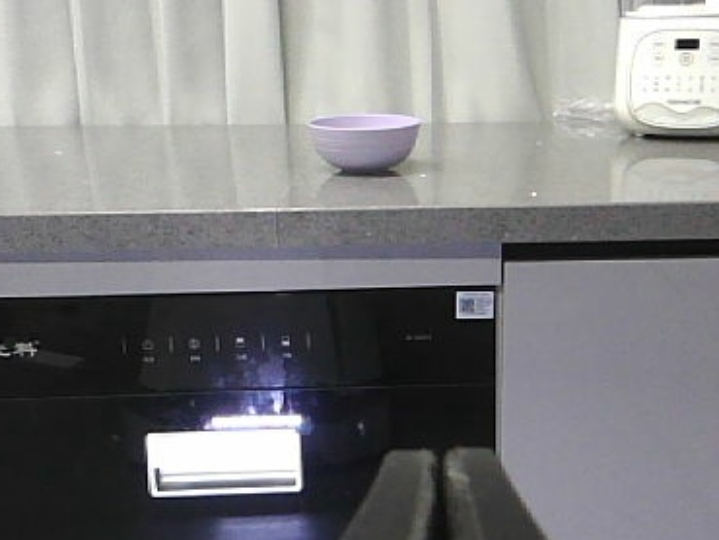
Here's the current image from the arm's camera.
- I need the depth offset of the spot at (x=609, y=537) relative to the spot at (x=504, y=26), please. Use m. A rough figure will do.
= -0.5
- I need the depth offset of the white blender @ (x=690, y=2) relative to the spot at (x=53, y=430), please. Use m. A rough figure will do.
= 0.3
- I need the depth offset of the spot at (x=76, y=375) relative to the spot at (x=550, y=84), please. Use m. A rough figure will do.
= -0.5
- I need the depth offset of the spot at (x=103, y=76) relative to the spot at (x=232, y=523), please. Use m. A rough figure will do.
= 0.5
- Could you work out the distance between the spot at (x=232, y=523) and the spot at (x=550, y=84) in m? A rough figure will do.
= 0.9
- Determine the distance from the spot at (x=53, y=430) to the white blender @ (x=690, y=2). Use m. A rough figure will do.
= 1.0
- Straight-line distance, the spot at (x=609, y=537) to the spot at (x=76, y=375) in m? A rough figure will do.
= 0.6
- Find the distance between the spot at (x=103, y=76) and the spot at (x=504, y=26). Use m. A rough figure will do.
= 0.6
